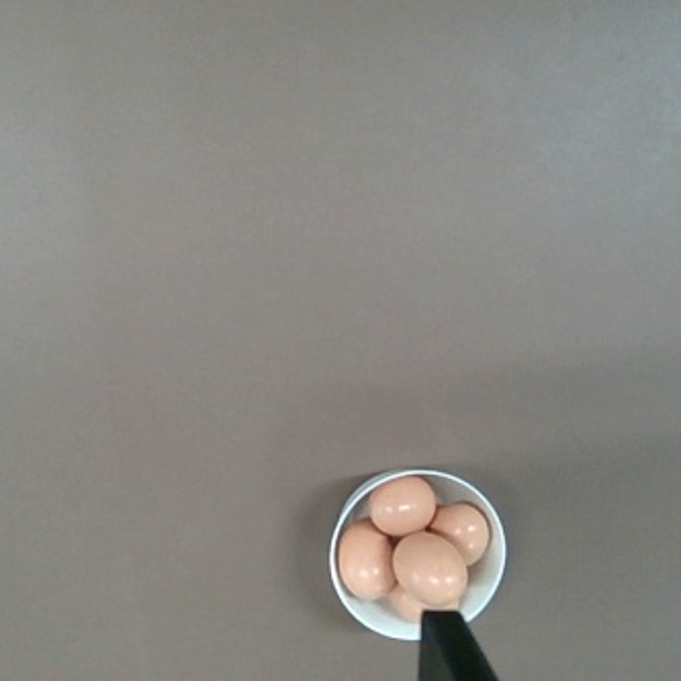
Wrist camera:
Quick one: is the brown egg near (x=401, y=508) under 2 cm wide? Answer in JSON. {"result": false}
Tell me the distance between the bowl near (x=375, y=616) and the brown egg near (x=401, y=508). I need it in cm. Answer in JSON. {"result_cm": 8.1}
